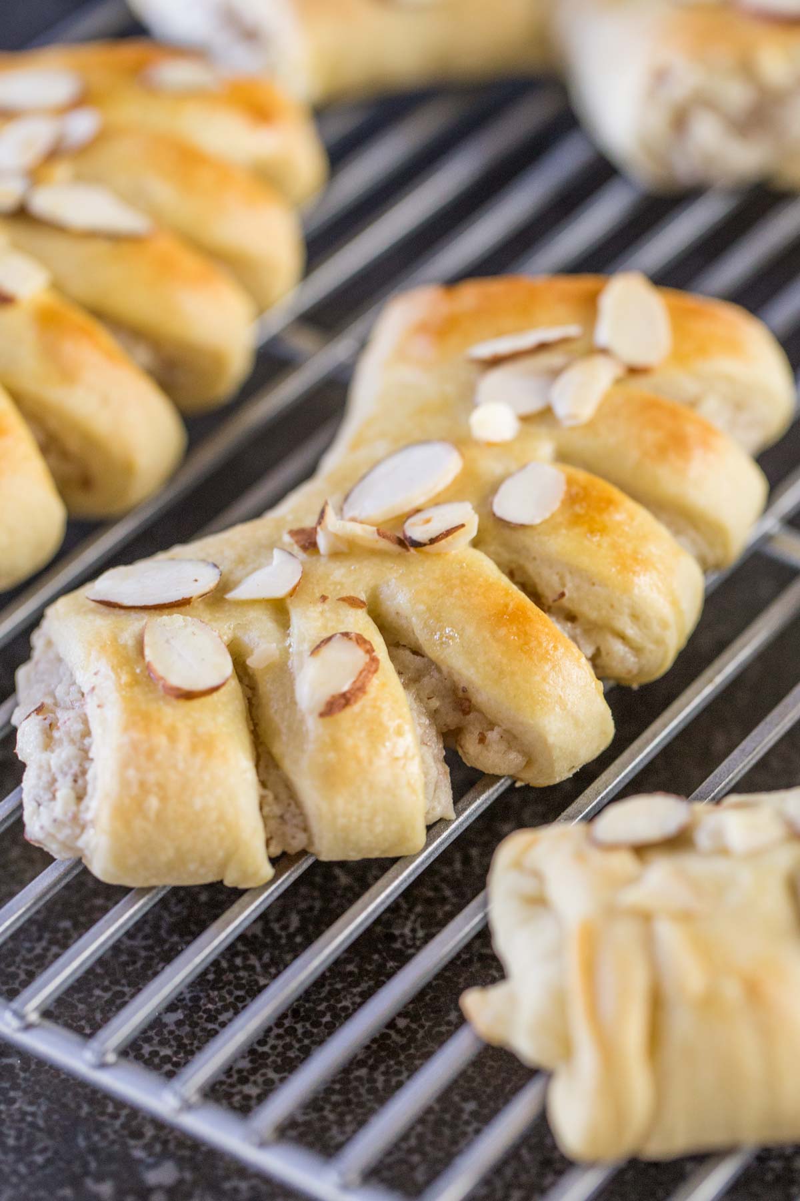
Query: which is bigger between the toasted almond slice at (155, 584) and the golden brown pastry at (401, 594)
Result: the golden brown pastry
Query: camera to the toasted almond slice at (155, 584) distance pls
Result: approximately 11.4 inches
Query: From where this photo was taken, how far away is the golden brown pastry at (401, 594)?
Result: approximately 11.2 inches
